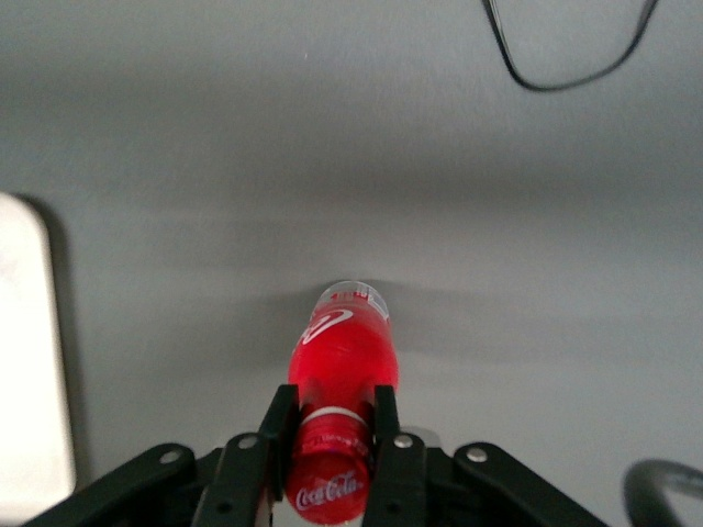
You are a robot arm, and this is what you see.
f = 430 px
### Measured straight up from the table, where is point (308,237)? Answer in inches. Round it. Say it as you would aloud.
zero inches

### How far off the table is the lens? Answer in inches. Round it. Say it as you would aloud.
twelve inches

